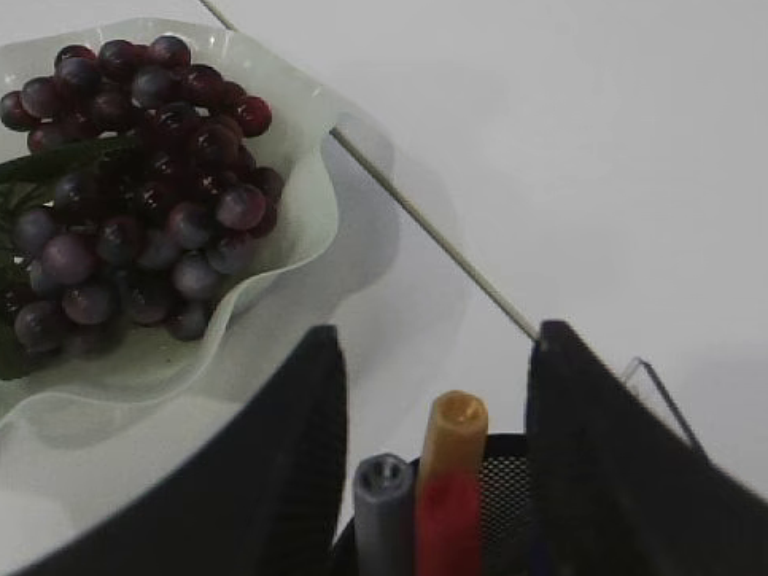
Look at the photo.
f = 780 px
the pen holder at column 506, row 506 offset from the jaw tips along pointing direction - 4 cm
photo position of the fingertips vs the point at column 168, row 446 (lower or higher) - higher
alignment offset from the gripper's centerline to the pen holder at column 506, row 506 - 2 cm to the right / 8 cm down
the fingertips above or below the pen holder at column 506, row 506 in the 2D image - above
